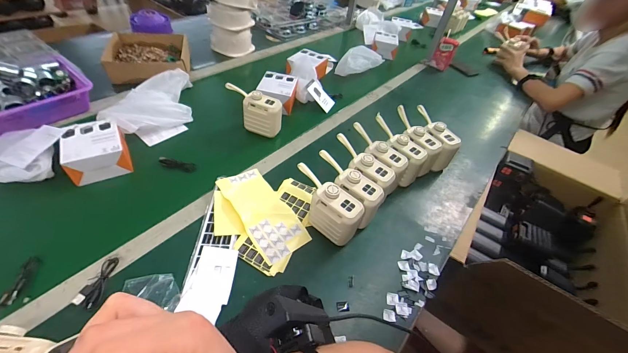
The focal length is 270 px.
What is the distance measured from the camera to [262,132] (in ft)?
2.276

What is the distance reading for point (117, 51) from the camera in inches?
32.93

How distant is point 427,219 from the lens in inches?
22.65

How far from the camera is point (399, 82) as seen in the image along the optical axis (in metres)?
0.983

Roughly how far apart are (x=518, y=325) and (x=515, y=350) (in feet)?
0.386

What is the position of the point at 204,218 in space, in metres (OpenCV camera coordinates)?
(-0.203, 0.078, 0.507)

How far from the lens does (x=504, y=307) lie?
1.789 feet

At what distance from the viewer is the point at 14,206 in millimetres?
526

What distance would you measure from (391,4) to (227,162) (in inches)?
59.95

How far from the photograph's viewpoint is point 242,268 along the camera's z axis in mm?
455

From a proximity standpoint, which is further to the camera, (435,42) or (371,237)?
(435,42)

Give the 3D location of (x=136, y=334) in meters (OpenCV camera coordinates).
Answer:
(-0.087, 0.077, 0.134)

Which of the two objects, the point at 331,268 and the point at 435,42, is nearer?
the point at 331,268

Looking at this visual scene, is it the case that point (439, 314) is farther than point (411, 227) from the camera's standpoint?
Yes

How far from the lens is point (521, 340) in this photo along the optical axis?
23.10 inches

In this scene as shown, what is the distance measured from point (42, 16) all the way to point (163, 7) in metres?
1.047

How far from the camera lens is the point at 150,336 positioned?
5.34 inches

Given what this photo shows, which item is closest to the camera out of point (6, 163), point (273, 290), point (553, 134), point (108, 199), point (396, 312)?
point (273, 290)

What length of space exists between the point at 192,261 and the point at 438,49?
44.21 inches

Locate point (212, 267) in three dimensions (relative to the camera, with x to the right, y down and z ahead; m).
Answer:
(-0.163, 0.146, 0.439)

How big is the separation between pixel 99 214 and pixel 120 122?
20.9 cm

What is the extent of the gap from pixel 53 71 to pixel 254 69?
1.949ft

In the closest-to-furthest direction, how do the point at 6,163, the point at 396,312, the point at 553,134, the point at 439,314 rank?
the point at 396,312, the point at 6,163, the point at 439,314, the point at 553,134
